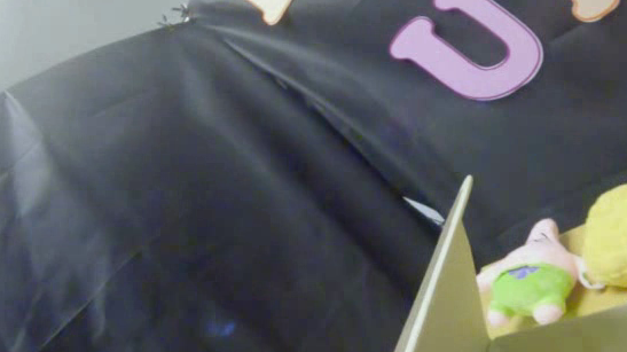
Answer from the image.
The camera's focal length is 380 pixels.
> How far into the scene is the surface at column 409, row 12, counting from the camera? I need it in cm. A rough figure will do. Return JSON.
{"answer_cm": 82}
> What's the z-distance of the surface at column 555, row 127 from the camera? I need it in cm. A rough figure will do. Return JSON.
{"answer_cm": 73}
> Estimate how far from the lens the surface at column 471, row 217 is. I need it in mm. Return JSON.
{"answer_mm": 1000}
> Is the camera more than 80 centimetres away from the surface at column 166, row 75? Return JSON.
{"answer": true}
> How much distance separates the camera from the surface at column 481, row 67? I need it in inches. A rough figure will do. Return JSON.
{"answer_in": 31}
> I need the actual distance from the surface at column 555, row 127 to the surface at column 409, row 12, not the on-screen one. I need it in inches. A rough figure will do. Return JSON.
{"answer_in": 18}
